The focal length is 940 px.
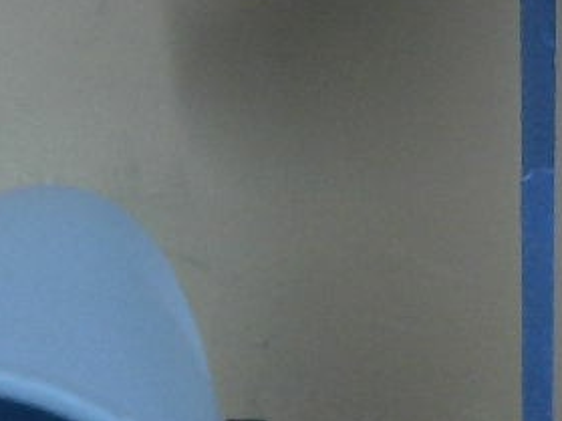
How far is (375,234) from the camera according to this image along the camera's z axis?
303mm

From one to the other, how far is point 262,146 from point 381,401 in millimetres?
98

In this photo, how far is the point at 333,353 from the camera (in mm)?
318

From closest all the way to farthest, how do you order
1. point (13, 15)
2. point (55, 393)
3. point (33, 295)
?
point (55, 393), point (33, 295), point (13, 15)

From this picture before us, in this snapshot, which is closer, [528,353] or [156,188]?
[156,188]

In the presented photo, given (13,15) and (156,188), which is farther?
(156,188)

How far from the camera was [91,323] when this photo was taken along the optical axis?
13.8 centimetres

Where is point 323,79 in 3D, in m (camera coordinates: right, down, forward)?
(0.013, -0.039, 0.284)

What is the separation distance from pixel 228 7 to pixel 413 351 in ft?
0.421

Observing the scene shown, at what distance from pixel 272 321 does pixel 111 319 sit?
0.170 metres

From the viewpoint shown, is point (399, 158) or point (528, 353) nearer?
point (399, 158)

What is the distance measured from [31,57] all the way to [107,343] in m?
0.163

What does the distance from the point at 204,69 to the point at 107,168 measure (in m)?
0.044

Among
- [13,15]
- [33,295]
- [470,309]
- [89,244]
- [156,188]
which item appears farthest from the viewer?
[470,309]

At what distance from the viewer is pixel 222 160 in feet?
0.955

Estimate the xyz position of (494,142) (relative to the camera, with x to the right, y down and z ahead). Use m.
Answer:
(0.064, -0.021, 0.294)

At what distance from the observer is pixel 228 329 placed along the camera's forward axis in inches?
12.29

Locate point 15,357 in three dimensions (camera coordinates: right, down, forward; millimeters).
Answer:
(-34, 19, 119)

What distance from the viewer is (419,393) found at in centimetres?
32.5

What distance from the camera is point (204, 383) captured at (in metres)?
0.163

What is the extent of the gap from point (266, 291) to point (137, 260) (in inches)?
4.92

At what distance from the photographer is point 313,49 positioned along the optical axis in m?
0.280

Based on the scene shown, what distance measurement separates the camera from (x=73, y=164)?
28.8 cm
